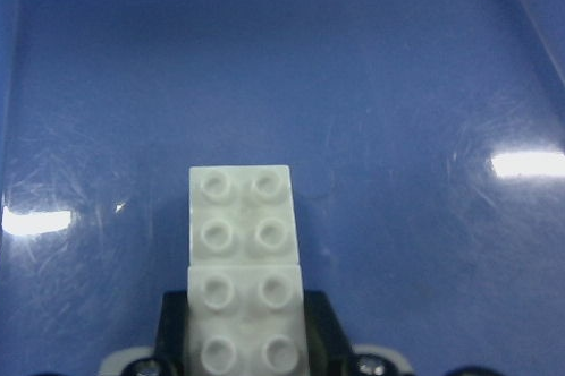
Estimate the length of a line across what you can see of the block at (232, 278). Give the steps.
Physical span ≈ 3.2 cm
Edge pixels: (187, 279), (301, 277)
Apparent span = √((301 - 187)² + (279 - 277)²) = 114 px
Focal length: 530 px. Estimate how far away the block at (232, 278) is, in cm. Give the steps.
Depth = focal length × physical span / apparent span = 530 × 3.2 / 114 = 14.9 cm
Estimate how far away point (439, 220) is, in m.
0.18
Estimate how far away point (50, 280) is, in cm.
17.2
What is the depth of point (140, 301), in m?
0.17
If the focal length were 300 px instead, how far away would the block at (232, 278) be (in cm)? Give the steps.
Depth = focal length × physical span / apparent span = 300 × 3.2 / 114 = 8.4 cm
